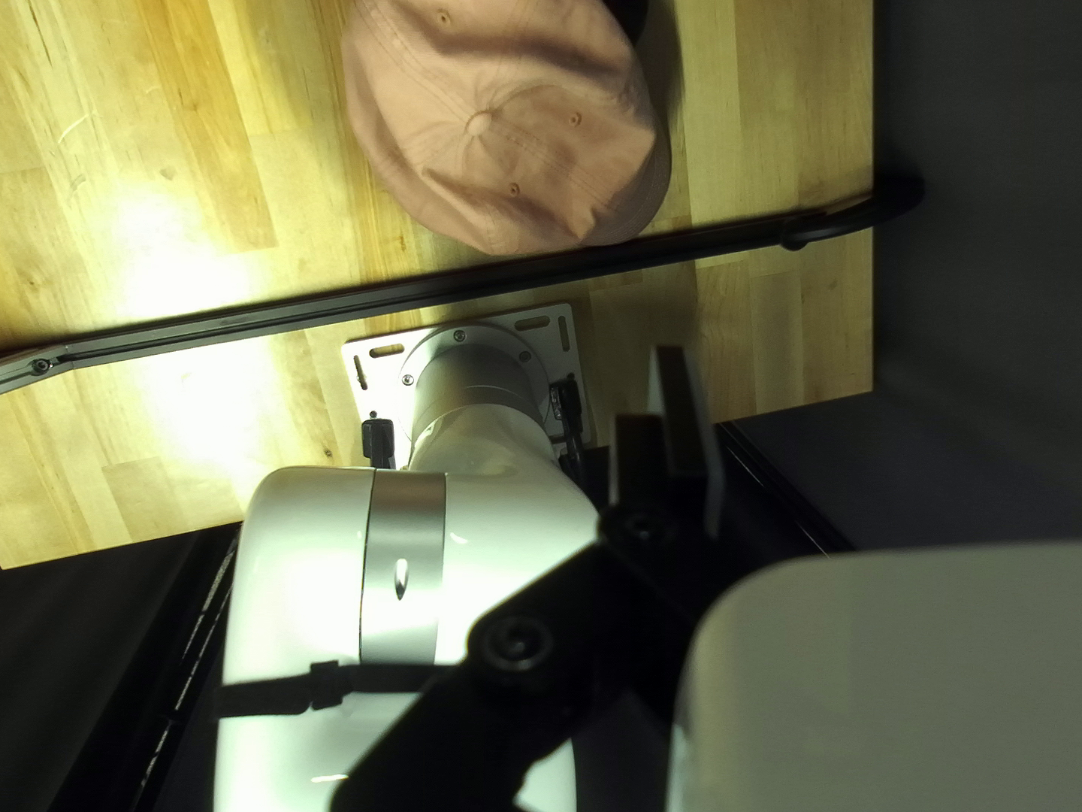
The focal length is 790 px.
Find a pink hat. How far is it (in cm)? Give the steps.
Location: (507, 125)
Edges: (352, 127), (663, 127)
Size in pixels = 663 − 352 = 311 px
Actual size ≈ 19.2 cm
Distance from the camera = focal length × actual size / size in pixels = 790 × 19.2 / 311 = 48.8 cm
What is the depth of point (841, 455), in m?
0.87
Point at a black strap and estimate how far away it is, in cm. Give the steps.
Location: (271, 698)
Edges: (218, 705), (433, 665)
Size in pixels = √((433 − 218)² + (705 − 665)²) = 219 px
Actual size ≈ 9.6 cm
Distance from the camera = focal length × actual size / size in pixels = 790 × 9.6 / 219 = 34.6 cm
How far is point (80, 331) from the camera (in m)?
0.61
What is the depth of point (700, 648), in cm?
7.4
